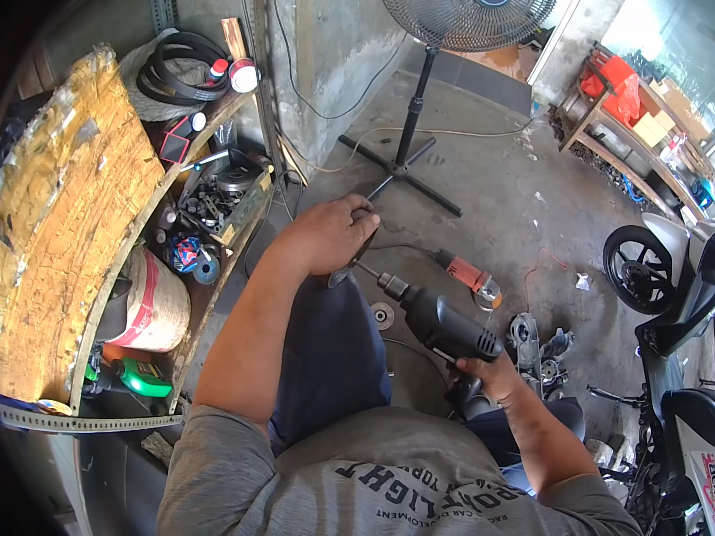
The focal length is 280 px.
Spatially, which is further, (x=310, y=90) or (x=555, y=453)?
(x=310, y=90)

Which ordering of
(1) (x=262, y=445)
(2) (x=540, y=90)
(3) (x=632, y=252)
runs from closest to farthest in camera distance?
(1) (x=262, y=445), (3) (x=632, y=252), (2) (x=540, y=90)

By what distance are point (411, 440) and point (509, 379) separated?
0.175 m

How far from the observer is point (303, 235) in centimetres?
28.7

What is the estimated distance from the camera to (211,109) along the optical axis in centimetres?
49.8

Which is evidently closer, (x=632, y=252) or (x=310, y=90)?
(x=310, y=90)

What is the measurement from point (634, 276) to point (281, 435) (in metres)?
1.338

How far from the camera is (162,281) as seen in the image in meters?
0.586

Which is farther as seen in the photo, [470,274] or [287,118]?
[470,274]

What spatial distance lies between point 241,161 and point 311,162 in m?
0.260

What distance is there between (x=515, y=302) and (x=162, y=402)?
1245 mm

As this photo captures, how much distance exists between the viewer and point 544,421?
0.965 feet

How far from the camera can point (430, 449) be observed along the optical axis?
264 millimetres

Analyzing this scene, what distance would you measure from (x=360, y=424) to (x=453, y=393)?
0.572 feet

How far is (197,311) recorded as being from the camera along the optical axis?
0.737 m

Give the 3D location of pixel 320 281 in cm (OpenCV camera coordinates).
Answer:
(-5.2, 1.9, 38.7)

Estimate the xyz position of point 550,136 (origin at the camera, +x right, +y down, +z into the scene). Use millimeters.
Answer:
(1248, -895, 1340)

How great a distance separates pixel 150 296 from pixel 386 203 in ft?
2.747

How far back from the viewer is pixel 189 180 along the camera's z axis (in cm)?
64.9

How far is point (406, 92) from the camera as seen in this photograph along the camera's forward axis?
4.375 feet

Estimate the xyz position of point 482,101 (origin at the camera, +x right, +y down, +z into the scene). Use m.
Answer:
(0.745, -1.055, 1.361)

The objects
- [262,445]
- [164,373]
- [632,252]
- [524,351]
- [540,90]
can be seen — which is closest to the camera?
[262,445]

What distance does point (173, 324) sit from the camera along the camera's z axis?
0.640 meters
